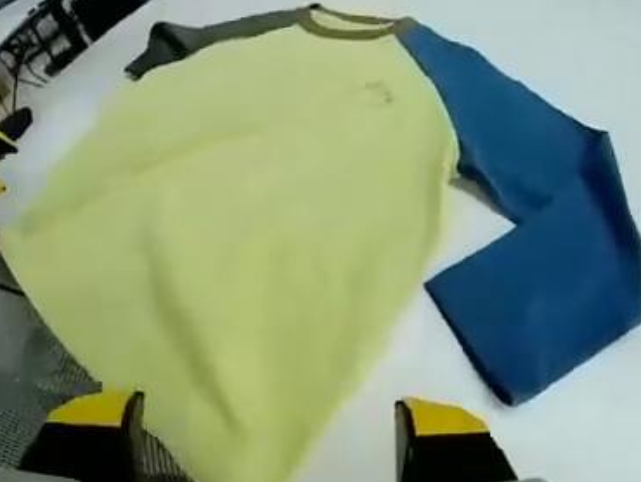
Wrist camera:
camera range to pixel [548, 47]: 30 centimeters
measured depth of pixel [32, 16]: 40 centimeters
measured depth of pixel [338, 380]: 18 centimeters
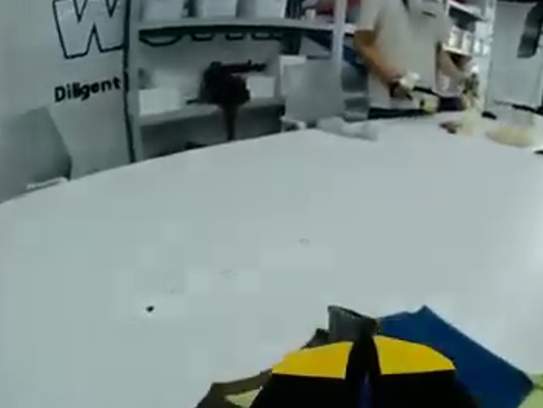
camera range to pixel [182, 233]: 51 centimeters
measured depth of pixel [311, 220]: 52 centimeters
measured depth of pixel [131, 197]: 64 centimeters
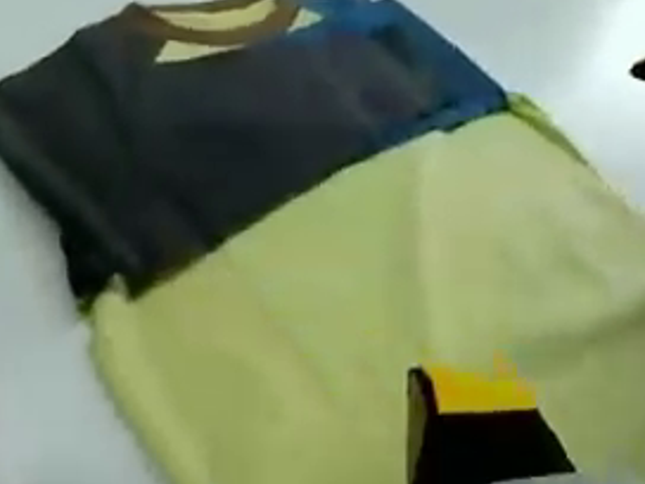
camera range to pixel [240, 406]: 18 centimeters
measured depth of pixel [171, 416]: 17 centimeters
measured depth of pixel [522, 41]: 47 centimeters
